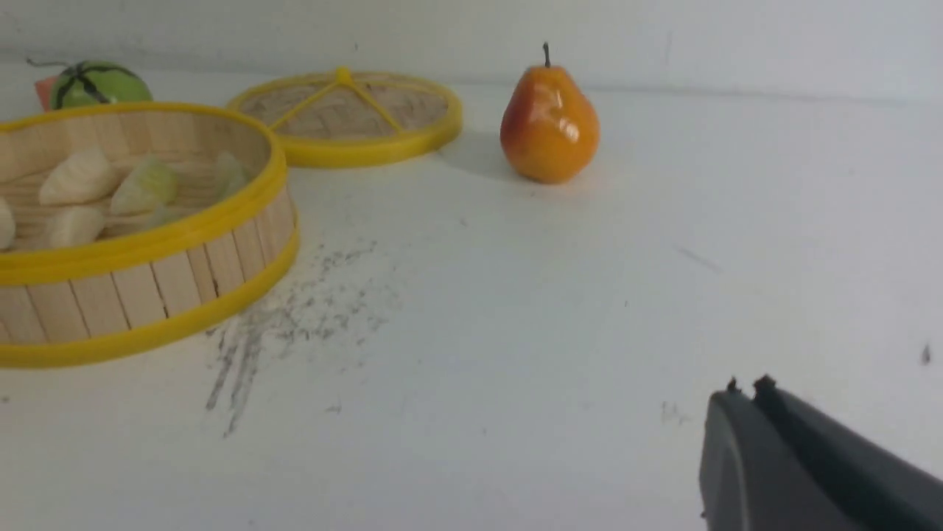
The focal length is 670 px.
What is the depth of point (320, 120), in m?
0.58
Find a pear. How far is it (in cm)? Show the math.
Position in the image: (549, 122)
Edges: (515, 85), (578, 172)
Apparent span = √((578 − 515)² + (172 − 85)²) = 107 px
True span ≈ 8.0 cm
Depth = focal length × true span ÷ apparent span = 670 × 8.0 ÷ 107 = 50.1 cm
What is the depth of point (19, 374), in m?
0.34
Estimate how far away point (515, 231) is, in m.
0.47
